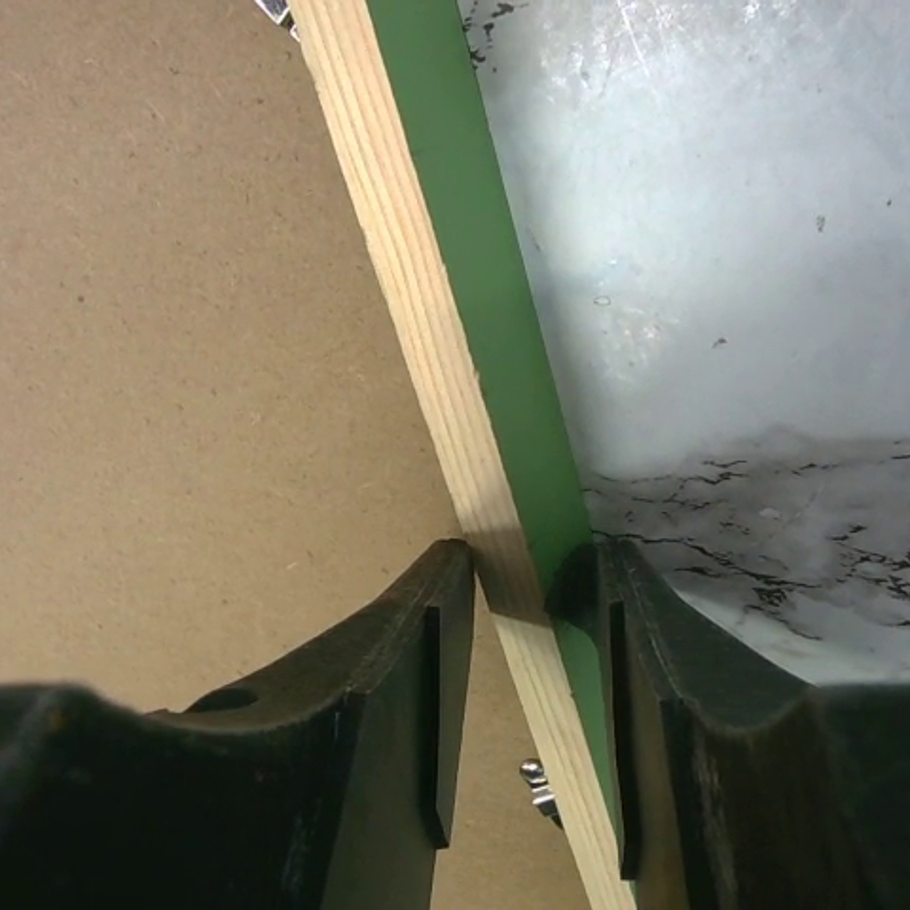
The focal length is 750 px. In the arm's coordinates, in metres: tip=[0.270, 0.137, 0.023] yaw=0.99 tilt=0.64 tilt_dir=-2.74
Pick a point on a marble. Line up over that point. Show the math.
Marble: pixel (846, 241)
Spot straight below the gripper: (535, 557)
Gap right in the image ≈ 0.047 m
Gap up in the image ≈ 0.067 m
Image right, in the arm's axes = (cos(yaw), sin(yaw)) = (cos(0.99), sin(0.99)) = (0.549, 0.836)
Image up, in the arm's axes = (-sin(yaw), cos(yaw)) = (-0.836, 0.549)
Move = gap right × image right + gap up × image up = 0.047 × (0.549, 0.836) + 0.067 × (-0.836, 0.549) = (-0.030, 0.076) m
Target = tip + move = (0.270, 0.137) + (-0.030, 0.076) = (0.240, 0.213) m
Distance to move = √((-0.030)² + 0.076²) = 0.082 m
Lined up to begin with (within 0.02 m)? 0.082 ≥ 0.02, so no
